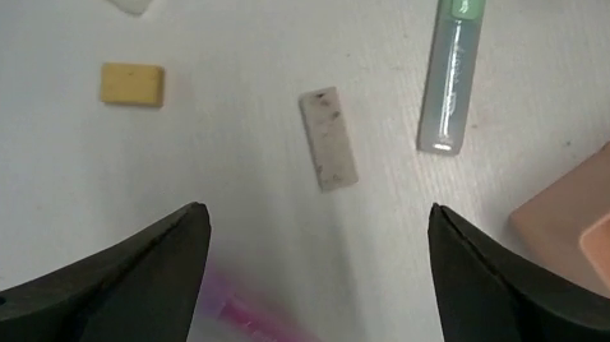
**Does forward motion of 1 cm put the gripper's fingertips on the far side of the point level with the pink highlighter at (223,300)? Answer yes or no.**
no

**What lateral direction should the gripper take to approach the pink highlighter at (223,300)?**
left

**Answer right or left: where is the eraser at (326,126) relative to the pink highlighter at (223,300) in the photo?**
right

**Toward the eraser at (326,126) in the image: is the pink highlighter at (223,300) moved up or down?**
up

